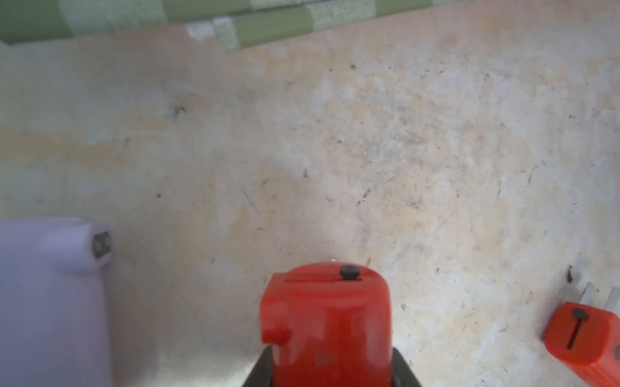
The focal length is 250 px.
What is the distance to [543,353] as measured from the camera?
0.488 feet

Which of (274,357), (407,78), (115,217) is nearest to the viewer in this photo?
(274,357)

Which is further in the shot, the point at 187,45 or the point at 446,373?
the point at 446,373

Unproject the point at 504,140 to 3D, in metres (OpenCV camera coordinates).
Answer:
(0.106, -0.027, 0.134)

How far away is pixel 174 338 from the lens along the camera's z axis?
9.6cm

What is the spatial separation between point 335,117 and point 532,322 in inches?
6.62

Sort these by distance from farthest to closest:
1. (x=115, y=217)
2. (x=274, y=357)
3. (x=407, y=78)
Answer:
(x=407, y=78)
(x=115, y=217)
(x=274, y=357)

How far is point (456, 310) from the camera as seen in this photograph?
130 mm

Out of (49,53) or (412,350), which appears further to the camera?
(412,350)

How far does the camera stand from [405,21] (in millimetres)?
116

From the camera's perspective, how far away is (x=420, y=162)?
0.398 ft

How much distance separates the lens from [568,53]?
14.4cm

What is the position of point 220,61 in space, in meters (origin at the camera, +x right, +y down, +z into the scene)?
(-0.032, -0.045, 0.098)

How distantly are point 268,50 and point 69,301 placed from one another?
10.0 cm

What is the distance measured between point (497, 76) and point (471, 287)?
106mm

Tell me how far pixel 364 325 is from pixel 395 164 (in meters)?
0.076

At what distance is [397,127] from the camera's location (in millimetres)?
117

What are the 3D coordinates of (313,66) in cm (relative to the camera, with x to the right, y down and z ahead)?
(0.2, -4.8, 10.7)

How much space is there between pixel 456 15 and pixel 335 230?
0.370 feet

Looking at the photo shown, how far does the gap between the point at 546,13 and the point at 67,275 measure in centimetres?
23.7

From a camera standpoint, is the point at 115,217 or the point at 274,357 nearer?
the point at 274,357

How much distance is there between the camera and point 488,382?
0.137 meters

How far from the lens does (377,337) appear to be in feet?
0.207
